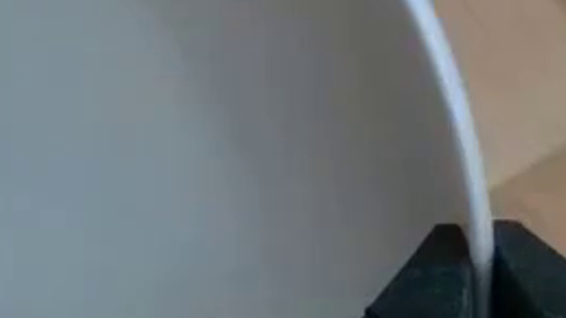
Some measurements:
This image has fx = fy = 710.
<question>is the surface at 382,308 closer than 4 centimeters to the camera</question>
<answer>no</answer>
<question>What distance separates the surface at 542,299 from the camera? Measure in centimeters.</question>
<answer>From the lens, the surface at 542,299 is about 7.6 centimeters away.</answer>
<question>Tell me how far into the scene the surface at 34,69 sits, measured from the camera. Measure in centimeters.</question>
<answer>The surface at 34,69 sits 16.6 centimeters from the camera.</answer>
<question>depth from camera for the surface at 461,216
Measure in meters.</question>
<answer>Relative to the camera, the surface at 461,216 sits at a depth of 0.110 meters.</answer>
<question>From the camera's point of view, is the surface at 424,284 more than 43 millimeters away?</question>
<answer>yes</answer>
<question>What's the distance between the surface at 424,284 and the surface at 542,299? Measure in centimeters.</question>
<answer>A straight line from the surface at 424,284 to the surface at 542,299 would be 1.4 centimeters long.</answer>
